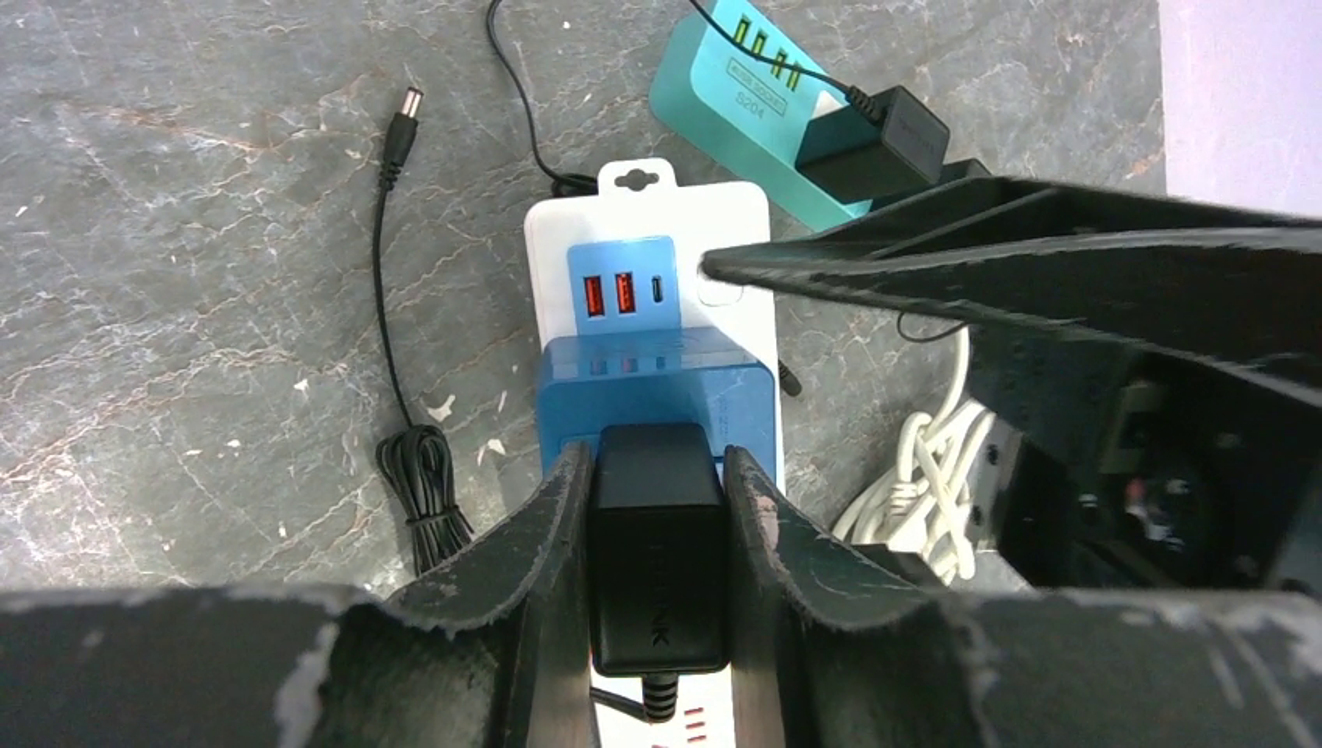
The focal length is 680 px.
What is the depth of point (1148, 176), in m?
0.530
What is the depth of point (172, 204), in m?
0.198
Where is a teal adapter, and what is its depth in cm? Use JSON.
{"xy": [736, 102], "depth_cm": 26.8}
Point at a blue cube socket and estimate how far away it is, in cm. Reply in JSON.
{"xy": [677, 374], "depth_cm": 16.1}
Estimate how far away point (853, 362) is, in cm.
35.9
